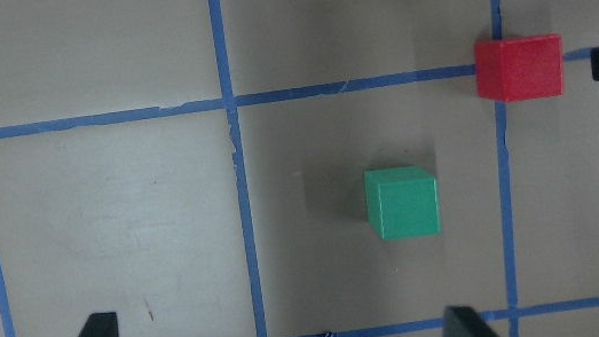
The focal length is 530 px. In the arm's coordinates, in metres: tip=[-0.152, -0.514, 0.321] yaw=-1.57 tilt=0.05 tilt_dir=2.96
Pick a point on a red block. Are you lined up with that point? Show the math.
Red block: at (519, 70)
Spot straight below the gripper: (252, 137)
Gap right in the image ≈ 0.212 m
Gap up in the image ≈ 0.061 m
Image right, in the arm's axes = (cos(yaw), sin(yaw)) = (cos(-1.57), sin(-1.57)) = (0.001, -1.000)
Image up, in the arm's axes = (-sin(yaw), cos(yaw)) = (1.000, 0.001)
Move = gap right * image right + gap up * image up = 0.212 * (0.001, -1.000) + 0.061 * (1.000, 0.001) = (0.061, -0.212) m
Goal = tip + move = (-0.152, -0.514) + (0.061, -0.212) = (-0.091, -0.726) m
Length of the move = sqrt(0.061^2 + (-0.212)^2) = 0.221 m
Lined up (within 0.02 m)? 0.221 >= 0.02, so no
